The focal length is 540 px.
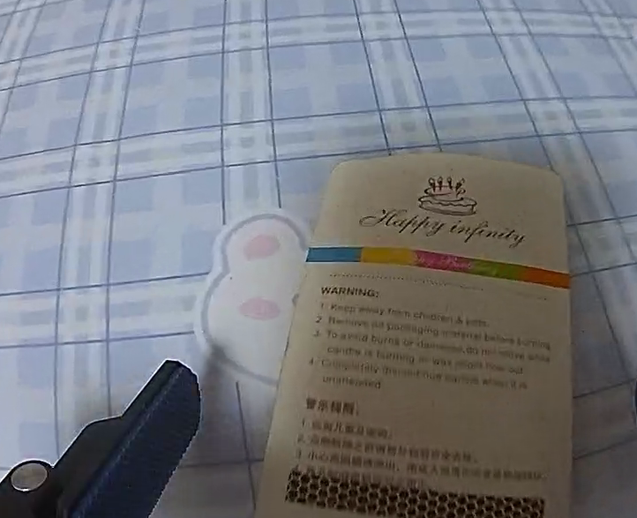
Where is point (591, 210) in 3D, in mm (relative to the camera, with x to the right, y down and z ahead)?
(85, -14, 154)

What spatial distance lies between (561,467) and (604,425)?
0.086 ft

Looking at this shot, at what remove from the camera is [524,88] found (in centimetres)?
17.7

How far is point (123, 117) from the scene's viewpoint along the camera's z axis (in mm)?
172

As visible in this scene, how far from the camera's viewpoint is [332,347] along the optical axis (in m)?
0.13

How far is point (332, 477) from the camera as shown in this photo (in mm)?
112

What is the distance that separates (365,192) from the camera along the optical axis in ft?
0.49

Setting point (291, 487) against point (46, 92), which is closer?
point (291, 487)

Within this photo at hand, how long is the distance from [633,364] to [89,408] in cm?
14.9

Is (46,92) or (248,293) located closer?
(248,293)

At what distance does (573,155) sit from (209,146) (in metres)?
0.12

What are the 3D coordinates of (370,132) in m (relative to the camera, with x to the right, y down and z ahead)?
(0.016, -0.040, 0.167)

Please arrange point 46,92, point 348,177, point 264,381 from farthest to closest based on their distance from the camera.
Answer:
point 46,92, point 348,177, point 264,381

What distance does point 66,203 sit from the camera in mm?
158

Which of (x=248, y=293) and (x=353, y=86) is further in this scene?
(x=353, y=86)

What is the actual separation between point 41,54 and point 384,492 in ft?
0.65

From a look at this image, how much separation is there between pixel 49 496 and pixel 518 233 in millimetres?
124

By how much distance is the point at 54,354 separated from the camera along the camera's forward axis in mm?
137

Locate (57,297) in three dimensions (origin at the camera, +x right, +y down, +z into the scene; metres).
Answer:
(-0.076, 0.012, 0.144)

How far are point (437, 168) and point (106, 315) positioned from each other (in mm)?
102

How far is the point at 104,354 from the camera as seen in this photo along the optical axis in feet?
0.45

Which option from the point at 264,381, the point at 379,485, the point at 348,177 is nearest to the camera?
the point at 379,485

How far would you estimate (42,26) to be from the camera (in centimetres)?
19.5
